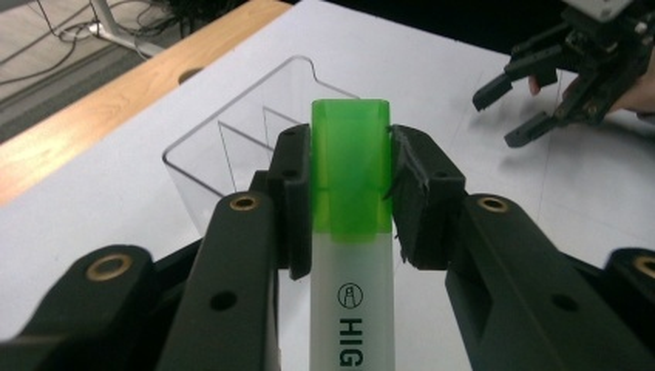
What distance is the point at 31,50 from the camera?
148.3 cm

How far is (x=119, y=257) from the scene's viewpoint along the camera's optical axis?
0.207 ft

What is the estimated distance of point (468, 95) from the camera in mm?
403

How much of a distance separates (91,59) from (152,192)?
157.8 cm

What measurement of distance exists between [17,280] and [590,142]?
1.725 ft

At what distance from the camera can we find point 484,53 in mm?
469

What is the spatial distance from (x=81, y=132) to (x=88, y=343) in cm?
39.7

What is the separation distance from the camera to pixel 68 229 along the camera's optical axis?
26.0cm

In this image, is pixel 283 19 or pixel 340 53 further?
pixel 283 19

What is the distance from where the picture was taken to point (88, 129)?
0.362 m

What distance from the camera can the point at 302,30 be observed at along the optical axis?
476 millimetres

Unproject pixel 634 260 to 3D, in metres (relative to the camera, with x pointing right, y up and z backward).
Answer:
(0.060, -0.015, -0.066)

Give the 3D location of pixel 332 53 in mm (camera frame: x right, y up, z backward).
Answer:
(7, 175, -443)

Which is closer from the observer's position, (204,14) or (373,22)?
(373,22)

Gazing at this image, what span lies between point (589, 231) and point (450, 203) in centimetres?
28.2

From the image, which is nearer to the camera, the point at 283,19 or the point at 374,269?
the point at 374,269

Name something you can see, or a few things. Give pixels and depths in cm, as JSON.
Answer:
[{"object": "highlighter", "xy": [351, 232], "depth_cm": 9.1}, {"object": "organizer", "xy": [230, 144], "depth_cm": 21.9}]

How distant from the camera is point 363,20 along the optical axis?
1.665 ft
